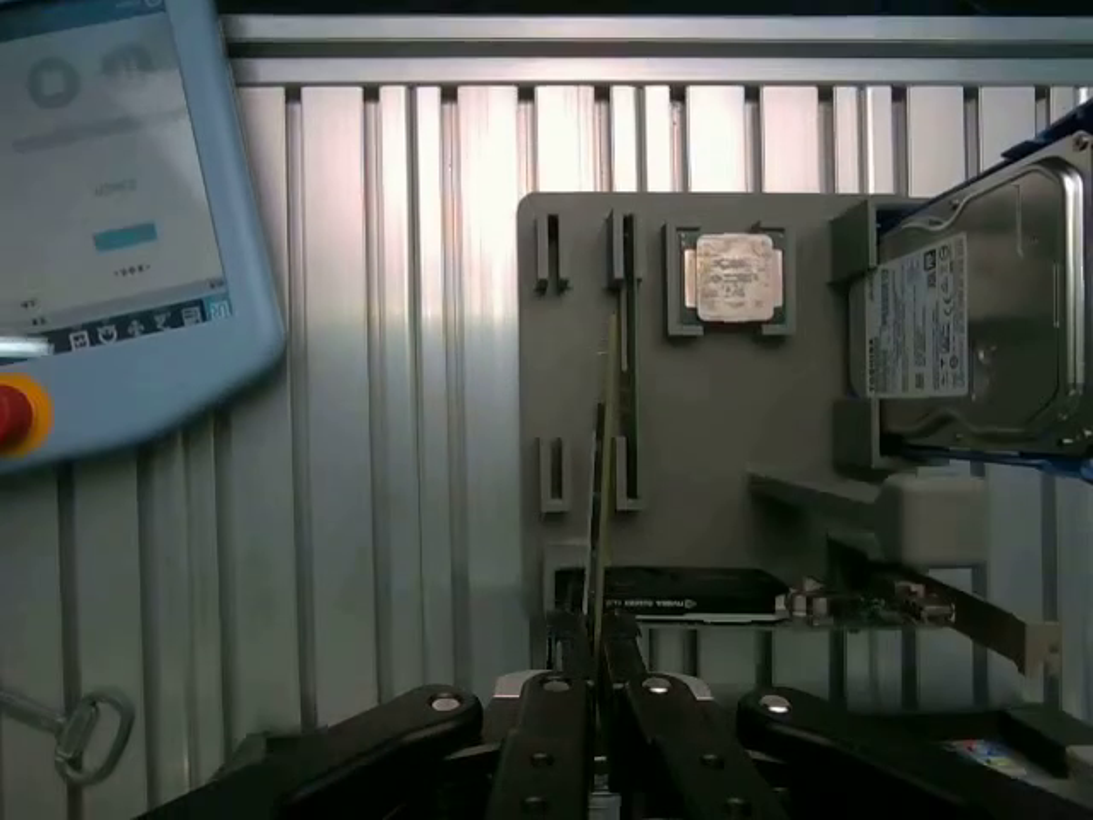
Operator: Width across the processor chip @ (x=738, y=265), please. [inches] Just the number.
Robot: 1.7
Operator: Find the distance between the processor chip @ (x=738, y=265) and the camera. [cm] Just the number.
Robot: 33.2
